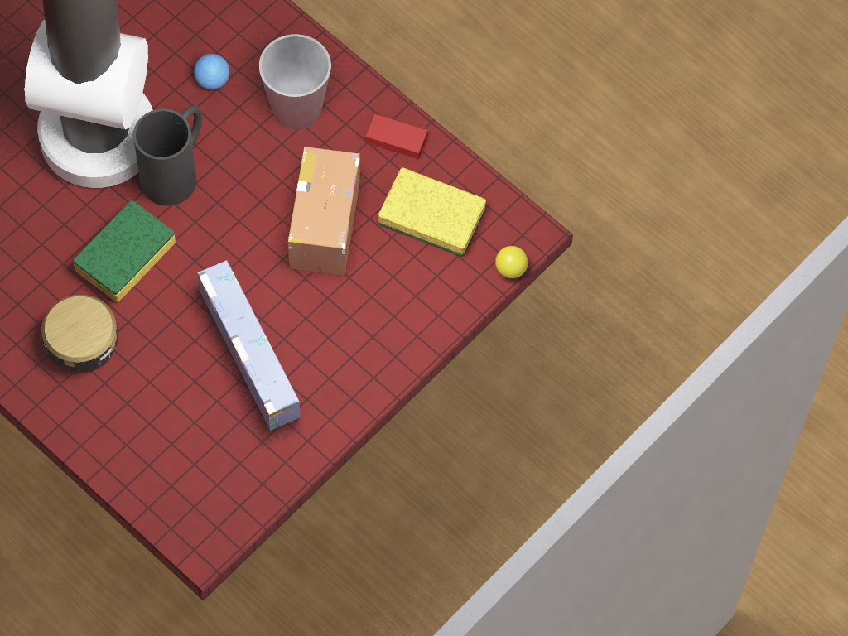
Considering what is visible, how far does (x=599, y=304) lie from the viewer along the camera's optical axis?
3968 millimetres

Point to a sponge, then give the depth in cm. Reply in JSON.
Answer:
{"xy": [431, 212], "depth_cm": 321.4}

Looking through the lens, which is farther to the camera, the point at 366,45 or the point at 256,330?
the point at 366,45

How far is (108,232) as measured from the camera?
3192mm

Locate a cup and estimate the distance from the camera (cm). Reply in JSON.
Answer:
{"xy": [296, 79], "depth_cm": 329.2}

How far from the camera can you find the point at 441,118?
4093 millimetres

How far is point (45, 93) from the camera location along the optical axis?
310.1 cm

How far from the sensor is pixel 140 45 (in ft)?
10.22

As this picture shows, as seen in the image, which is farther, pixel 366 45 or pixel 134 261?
pixel 366 45

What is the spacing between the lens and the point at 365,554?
12.462ft

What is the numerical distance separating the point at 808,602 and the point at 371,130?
993mm

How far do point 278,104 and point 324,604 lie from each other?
2.754 feet

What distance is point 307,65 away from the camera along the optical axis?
3.27m

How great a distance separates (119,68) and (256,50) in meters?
0.29

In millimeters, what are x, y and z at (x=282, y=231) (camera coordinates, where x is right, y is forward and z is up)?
(-165, 3228, 101)

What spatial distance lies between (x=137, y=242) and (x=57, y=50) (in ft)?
0.85

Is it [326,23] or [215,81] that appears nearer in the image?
[215,81]

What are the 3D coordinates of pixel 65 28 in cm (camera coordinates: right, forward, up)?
(-39.2, 300.8, 31.6)

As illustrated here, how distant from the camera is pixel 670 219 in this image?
13.219ft
